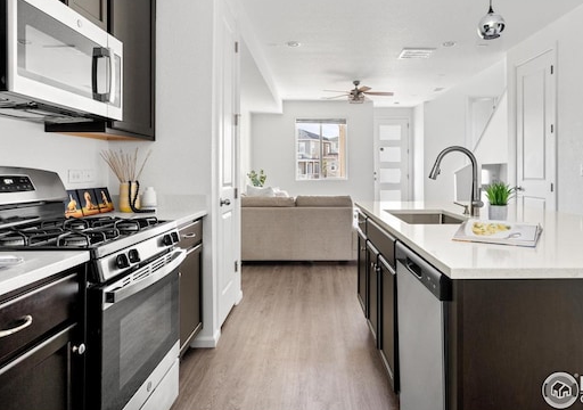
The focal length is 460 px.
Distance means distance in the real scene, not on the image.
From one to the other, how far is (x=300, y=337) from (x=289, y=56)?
379 centimetres

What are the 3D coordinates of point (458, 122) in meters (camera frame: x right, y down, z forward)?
(3.33, -1.65, 8.97)

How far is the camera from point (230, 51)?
136 inches

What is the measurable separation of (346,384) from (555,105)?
359 centimetres

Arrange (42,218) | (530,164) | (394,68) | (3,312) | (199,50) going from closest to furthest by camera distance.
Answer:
(3,312) → (42,218) → (199,50) → (530,164) → (394,68)

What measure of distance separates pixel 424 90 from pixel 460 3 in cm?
421

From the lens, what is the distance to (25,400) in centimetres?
119

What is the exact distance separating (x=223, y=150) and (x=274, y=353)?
138 centimetres

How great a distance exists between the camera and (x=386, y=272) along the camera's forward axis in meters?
2.11

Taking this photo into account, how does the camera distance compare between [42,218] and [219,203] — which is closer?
[42,218]

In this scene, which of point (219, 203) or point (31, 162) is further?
point (219, 203)

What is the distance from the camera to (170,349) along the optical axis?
2.10m

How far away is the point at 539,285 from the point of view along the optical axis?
115 centimetres

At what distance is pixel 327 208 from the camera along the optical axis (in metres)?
5.38

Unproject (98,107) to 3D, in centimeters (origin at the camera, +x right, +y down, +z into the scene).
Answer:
(-88, -45, 215)

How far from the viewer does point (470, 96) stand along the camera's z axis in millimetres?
8834

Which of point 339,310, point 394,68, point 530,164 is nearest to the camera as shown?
point 339,310

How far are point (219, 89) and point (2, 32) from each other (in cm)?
160

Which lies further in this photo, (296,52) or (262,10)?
(296,52)

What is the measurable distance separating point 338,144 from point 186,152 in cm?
681

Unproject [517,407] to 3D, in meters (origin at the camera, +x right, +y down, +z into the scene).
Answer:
(0.57, 0.51, 1.16)

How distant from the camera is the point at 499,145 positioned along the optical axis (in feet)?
19.8

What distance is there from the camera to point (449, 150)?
2.31 m
